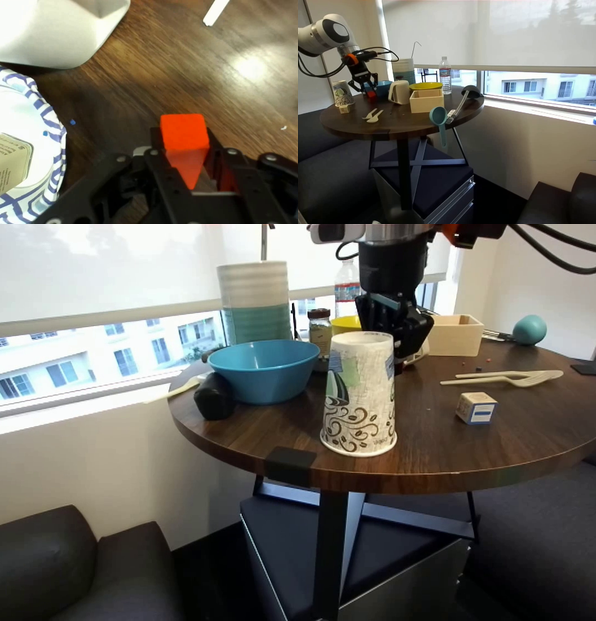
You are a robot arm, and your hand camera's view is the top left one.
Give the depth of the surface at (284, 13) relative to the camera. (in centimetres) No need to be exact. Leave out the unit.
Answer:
18
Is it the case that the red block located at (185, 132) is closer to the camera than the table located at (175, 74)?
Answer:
yes
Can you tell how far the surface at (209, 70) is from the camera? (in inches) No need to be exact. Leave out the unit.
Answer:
8
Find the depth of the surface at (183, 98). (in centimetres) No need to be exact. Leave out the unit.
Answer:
20
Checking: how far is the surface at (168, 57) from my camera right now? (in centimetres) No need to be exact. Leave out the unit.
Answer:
20
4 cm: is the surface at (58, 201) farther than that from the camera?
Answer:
yes
